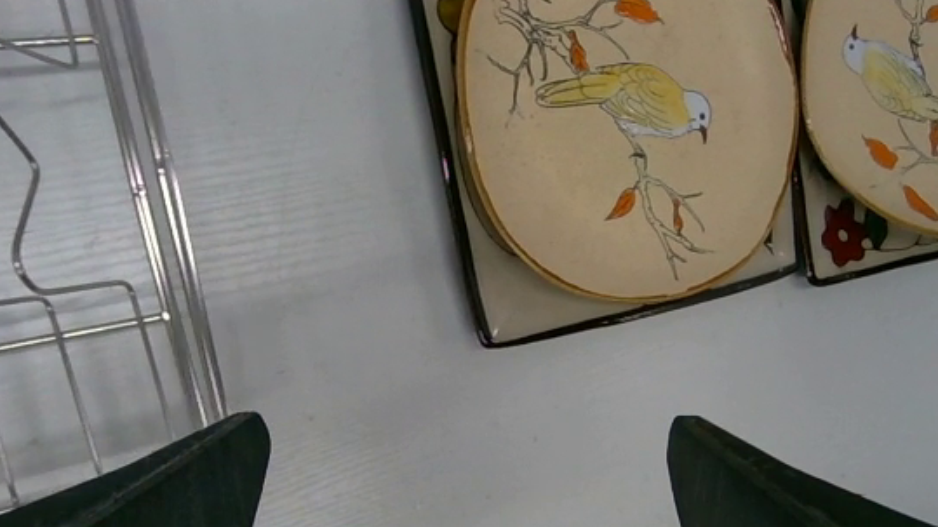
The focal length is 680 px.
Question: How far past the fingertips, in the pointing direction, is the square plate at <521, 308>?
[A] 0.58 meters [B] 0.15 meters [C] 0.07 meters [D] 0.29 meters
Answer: B

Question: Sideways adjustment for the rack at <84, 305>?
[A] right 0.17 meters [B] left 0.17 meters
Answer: B

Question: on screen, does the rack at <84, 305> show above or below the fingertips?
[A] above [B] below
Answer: A

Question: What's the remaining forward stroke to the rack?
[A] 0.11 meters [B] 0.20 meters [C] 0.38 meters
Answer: A

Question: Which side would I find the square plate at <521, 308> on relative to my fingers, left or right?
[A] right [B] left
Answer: A

